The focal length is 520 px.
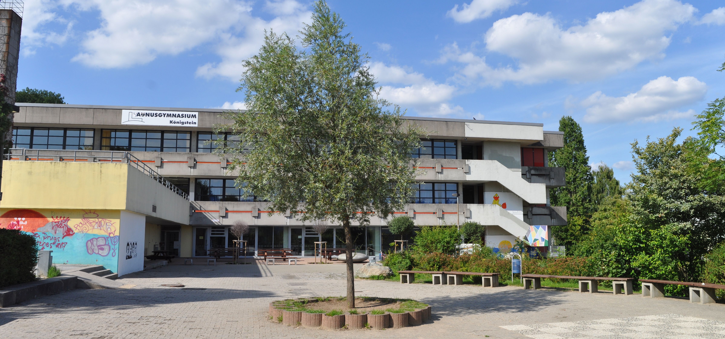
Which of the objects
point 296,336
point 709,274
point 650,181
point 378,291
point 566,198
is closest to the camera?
point 296,336

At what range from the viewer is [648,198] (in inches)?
886

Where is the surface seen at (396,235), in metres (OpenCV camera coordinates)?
(2.73, 5.18, 41.32)

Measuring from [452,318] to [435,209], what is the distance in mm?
28983

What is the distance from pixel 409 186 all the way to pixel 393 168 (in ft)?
1.71

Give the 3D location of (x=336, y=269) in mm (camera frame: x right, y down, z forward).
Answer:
(-1448, 5616, 29627)

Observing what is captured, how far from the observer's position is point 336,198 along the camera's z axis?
10.4 metres

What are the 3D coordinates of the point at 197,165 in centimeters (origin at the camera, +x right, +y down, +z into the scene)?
(-1181, -31, 3769)

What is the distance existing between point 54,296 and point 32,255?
1.35 meters

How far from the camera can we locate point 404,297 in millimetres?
15243

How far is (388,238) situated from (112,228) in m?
24.4

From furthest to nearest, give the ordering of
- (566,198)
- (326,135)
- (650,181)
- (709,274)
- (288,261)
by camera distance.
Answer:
(566,198)
(288,261)
(650,181)
(709,274)
(326,135)

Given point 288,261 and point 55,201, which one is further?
point 288,261

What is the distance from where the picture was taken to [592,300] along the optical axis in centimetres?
1381

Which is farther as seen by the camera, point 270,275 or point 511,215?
point 511,215

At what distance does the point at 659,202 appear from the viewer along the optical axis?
21.6 meters

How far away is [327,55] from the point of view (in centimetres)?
1138

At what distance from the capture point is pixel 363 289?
17.9 metres

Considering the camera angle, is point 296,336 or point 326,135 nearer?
point 296,336

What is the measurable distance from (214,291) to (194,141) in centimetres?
2455

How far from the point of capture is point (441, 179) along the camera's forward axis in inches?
1576

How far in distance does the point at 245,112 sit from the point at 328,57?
7.11 ft

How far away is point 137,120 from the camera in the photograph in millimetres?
37443
